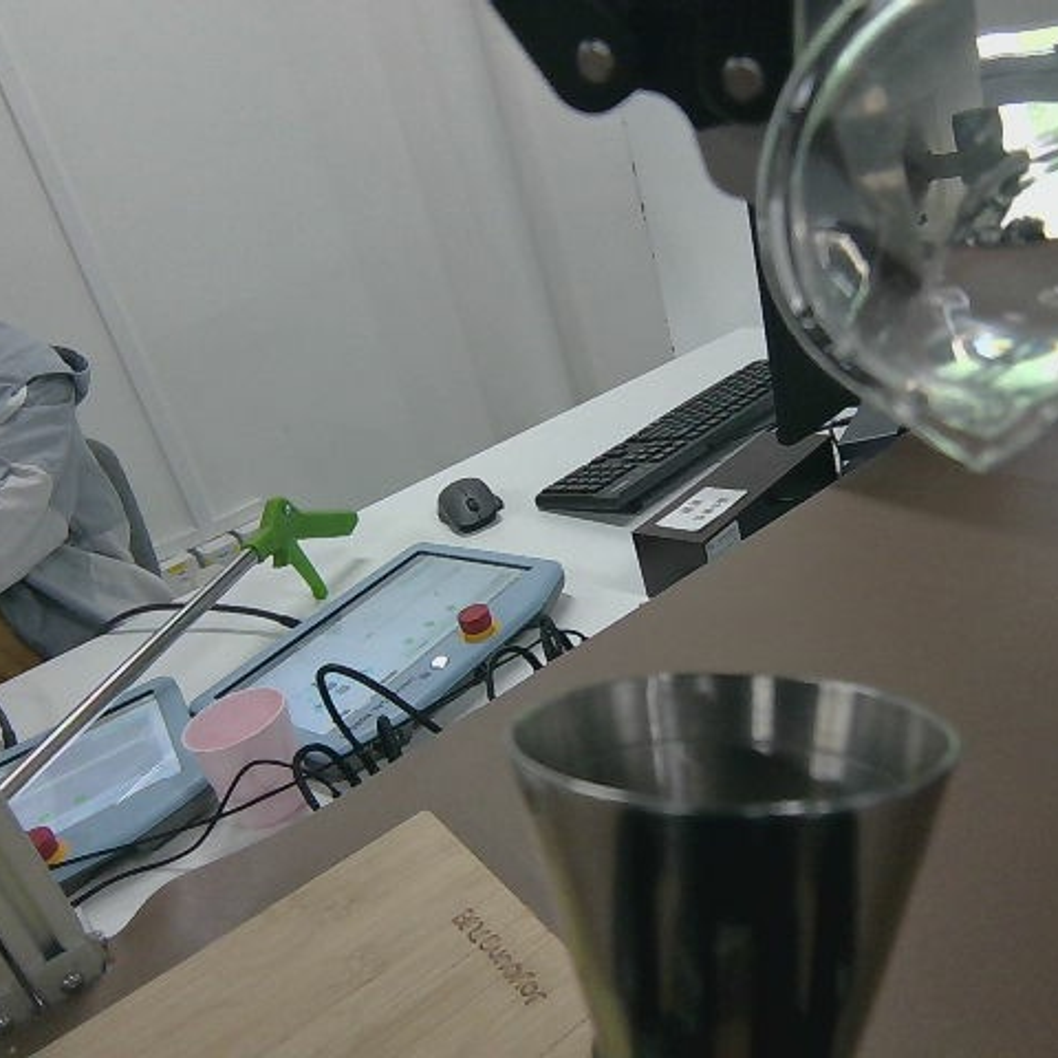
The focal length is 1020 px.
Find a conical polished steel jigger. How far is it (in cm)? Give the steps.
Position in the image: (732, 825)
Opposite edges: (549, 866), (915, 866)
Apparent size = 915 - 549 = 366 px
Real size: about 3.7 cm
Distance from the camera = focal length * real size / apparent size = 1020 * 3.7 / 366 = 10.3 cm
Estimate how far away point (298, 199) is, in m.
2.408
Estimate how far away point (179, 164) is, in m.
2.234
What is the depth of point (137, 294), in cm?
224.1
